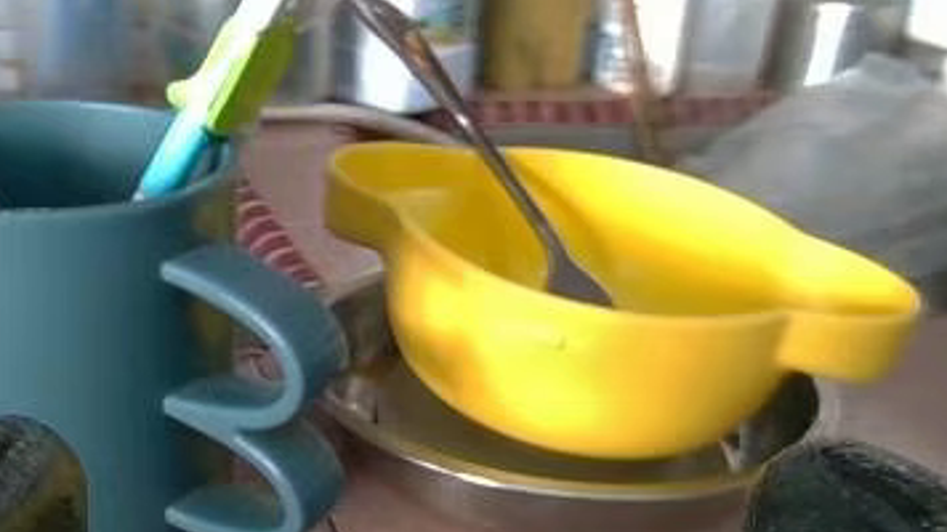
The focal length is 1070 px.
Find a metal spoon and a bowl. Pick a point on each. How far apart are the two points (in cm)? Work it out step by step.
Metal spoon: pixel (562, 259), depth: about 28.4 cm
Bowl: pixel (562, 392), depth: about 23.4 cm
Offset in the image plane: about 3.7 cm
Depth offset = 28.4 - 23.4 = 5.0 cm
Straight-line distance = sqrt(offset in the image plane^2 + depth offset^2) = sqrt(3.7^2 + 5.0^2) = 6.2 cm
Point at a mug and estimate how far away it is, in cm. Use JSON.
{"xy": [54, 299], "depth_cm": 17.4}
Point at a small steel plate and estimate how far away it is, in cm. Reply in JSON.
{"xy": [469, 472], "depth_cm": 23.7}
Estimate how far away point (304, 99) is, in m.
0.587
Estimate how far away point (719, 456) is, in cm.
26.3
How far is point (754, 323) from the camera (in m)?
0.226
